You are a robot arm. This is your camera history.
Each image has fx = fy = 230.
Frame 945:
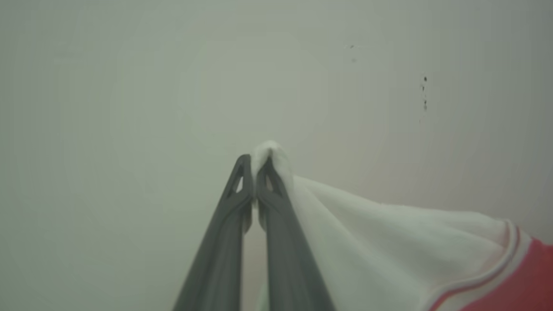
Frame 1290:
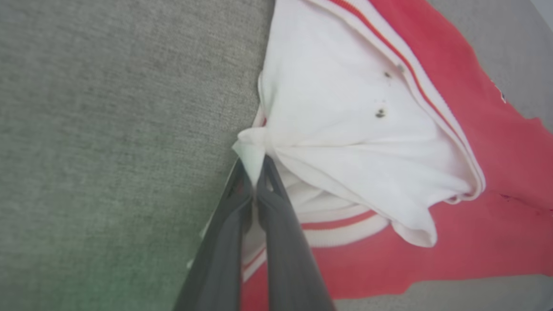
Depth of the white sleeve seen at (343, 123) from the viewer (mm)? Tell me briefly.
Close to 114 millimetres.
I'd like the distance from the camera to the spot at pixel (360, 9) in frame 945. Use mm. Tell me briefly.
Maybe 397 millimetres.
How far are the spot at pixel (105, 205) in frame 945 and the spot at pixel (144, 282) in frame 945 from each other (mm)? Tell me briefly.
About 94 millimetres apart.
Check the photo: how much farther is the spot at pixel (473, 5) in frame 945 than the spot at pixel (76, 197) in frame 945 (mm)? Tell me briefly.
Roughly 163 millimetres farther from the camera.
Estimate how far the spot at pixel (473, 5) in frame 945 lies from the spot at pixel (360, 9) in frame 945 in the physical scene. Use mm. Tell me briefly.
~214 millimetres
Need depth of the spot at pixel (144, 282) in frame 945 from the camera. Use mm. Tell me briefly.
252 millimetres, roughly.
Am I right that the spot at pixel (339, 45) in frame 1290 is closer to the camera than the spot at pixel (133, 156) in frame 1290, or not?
no
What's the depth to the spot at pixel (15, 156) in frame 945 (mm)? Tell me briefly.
Estimated at 244 millimetres.
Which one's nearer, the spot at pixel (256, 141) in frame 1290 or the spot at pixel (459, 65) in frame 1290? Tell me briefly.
Should be the spot at pixel (256, 141) in frame 1290.
